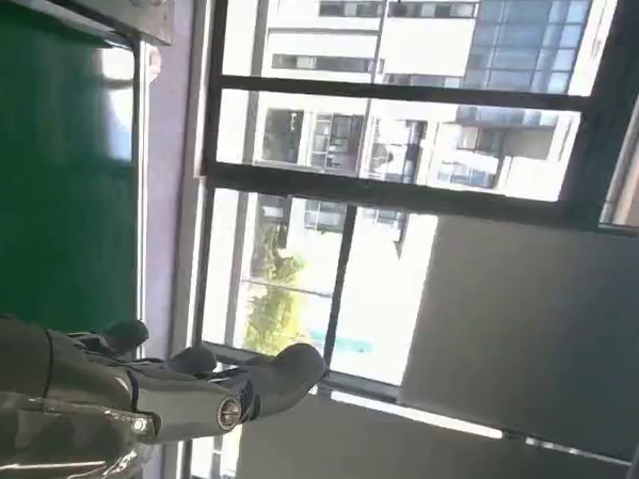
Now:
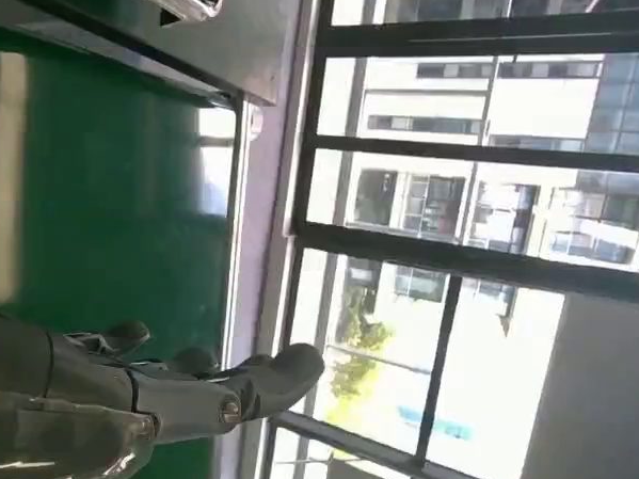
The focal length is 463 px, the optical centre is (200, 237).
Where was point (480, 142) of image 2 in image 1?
[373, 80]
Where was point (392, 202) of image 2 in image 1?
[299, 140]
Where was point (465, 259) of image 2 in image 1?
[365, 192]
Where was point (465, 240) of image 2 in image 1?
[364, 174]
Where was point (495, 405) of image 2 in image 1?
[389, 319]
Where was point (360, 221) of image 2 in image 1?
[268, 159]
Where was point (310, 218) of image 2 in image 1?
[220, 158]
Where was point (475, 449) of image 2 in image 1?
[373, 358]
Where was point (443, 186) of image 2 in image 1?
[344, 123]
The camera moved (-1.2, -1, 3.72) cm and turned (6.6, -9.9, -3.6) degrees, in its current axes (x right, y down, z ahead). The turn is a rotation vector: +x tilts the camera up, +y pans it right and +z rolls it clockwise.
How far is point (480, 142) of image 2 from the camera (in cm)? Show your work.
Match in image 1: (373, 80)
Lens distortion: small
Corrected for the turn = (373, 80) rotated by (-6.6, 9.9, 3.6) degrees = (473, 141)
Disparity in x = 473 - 480 = -7 px, too small to triangulate
Estimated depth ~ 242.2 cm
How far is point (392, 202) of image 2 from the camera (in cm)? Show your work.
Match in image 1: (299, 140)
Lens distortion: small
Corrected for the turn = (299, 140) rotated by (-6.6, 9.9, 3.6) degrees = (389, 200)
Disparity in x = 389 - 392 = -3 px, too small to triangulate
Estimated depth ~ 269.7 cm
